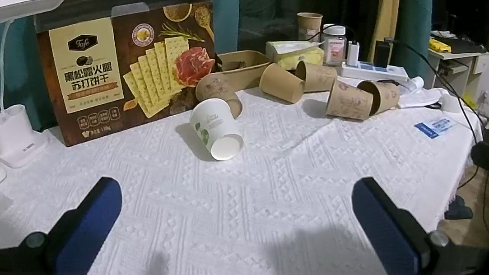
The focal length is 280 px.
Question: If a scanner read the photo column by column starting from the left, which would it reach first: the white paper cup @ 212,120 or the white desk lamp @ 16,141?
Answer: the white desk lamp

Question: If the gripper were directly over the white paper cup @ 212,120 but should be over the white desk lamp @ 16,141, which way should it shift to correct the error, left or right?
Answer: left

Question: Considering only the white desk lamp @ 16,141 and the printed cup @ 277,81, is the white desk lamp @ 16,141 in the foreground or the background?
Answer: the foreground

Question: Advising a photographer using on-camera flash on two matching objects: which risks being underexposed, the printed cup @ 277,81 or the white desk lamp @ 16,141?
Answer: the printed cup

